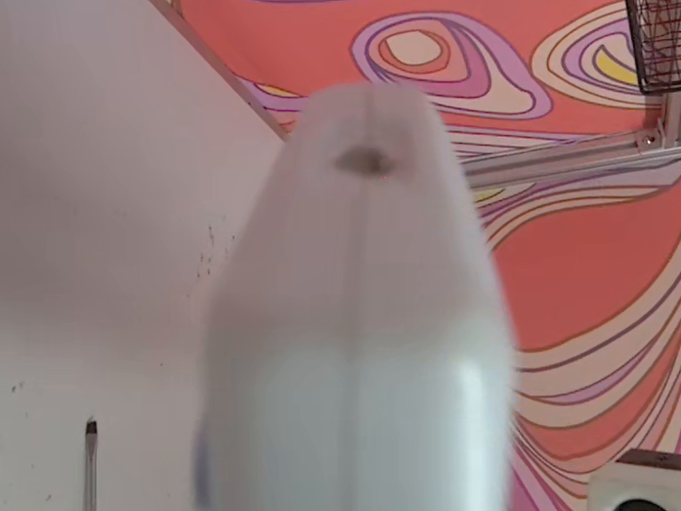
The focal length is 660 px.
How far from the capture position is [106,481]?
1.461 feet

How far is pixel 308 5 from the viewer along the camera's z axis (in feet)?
1.987

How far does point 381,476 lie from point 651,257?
82.8cm

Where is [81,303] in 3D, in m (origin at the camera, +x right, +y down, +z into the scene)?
(-0.164, 0.025, 0.435)

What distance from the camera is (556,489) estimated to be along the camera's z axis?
763 mm

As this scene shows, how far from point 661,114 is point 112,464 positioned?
682 millimetres

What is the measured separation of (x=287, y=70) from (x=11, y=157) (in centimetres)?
35.9

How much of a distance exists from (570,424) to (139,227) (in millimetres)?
535

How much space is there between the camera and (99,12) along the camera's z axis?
18.49 inches

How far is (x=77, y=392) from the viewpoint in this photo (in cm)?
42.8

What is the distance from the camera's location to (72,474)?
1.377 ft

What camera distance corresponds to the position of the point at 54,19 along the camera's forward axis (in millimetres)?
428

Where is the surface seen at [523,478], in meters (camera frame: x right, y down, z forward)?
(0.209, 0.228, 0.779)

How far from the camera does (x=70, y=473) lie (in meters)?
0.417

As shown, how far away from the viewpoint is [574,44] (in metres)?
0.669

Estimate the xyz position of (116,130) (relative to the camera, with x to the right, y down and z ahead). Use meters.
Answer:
(-0.163, -0.089, 0.481)
